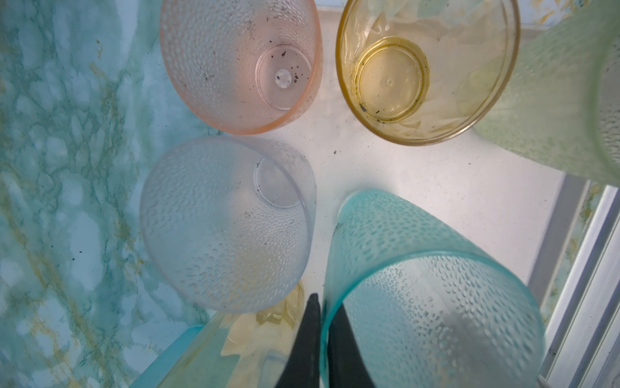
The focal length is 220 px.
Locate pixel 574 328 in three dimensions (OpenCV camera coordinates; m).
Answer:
(0.225, 0.126, 0.194)

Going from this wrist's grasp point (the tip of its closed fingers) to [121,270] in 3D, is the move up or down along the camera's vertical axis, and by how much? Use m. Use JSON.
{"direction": "down", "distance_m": 0.039}

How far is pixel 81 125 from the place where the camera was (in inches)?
7.85

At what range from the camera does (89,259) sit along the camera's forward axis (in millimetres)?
230

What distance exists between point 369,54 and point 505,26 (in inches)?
3.38

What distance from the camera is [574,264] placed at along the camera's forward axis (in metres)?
0.182

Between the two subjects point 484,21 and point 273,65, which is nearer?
point 484,21

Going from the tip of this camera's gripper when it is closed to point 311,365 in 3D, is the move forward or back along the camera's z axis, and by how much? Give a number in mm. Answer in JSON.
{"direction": "back", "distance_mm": 35}

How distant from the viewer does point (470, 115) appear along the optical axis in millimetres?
97

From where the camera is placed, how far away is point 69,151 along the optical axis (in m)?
0.206

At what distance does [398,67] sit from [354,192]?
0.094 m

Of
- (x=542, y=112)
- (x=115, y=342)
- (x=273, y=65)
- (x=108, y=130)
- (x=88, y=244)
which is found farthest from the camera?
(x=115, y=342)

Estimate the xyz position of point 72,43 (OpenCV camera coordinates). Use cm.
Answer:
(-21.5, -10.8, 18.5)

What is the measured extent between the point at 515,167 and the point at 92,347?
46.8cm

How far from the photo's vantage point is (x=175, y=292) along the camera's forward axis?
0.228 m

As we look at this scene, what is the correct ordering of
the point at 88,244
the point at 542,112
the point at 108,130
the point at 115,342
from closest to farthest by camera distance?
the point at 542,112, the point at 108,130, the point at 88,244, the point at 115,342

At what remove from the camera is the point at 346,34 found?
0.092 metres

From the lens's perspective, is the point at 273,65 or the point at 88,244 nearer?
the point at 273,65

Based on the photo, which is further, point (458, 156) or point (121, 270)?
point (121, 270)

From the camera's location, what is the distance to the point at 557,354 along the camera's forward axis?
20.1 centimetres

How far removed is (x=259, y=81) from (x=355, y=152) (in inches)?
3.67

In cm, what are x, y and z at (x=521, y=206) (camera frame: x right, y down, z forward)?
(15.8, 2.0, 17.3)

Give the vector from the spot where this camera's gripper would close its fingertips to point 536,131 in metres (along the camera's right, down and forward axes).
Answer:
(0.096, -0.071, 0.003)

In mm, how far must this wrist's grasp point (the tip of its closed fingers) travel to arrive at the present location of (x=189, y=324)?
223

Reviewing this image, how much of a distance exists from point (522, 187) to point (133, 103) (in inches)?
13.03

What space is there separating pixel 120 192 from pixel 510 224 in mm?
351

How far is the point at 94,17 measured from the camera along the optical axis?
179 millimetres
